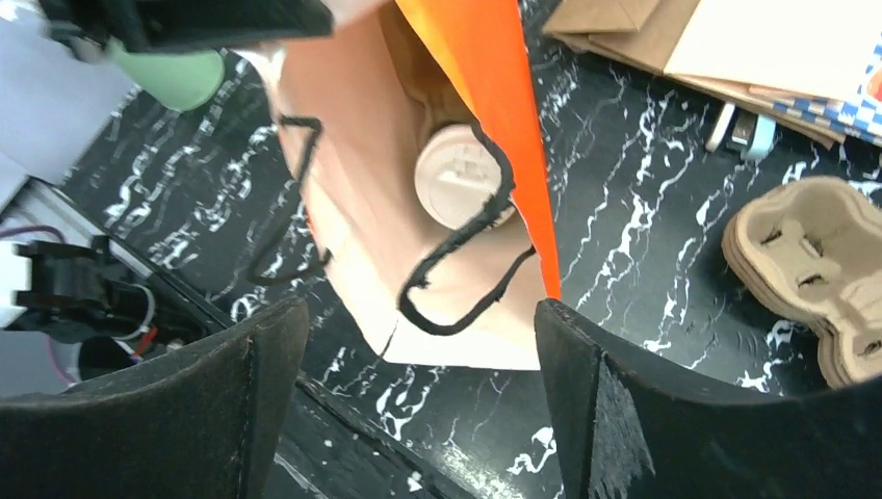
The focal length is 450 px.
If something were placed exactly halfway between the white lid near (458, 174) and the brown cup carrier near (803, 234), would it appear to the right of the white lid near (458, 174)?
Yes

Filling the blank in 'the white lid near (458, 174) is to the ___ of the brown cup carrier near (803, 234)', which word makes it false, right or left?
Right

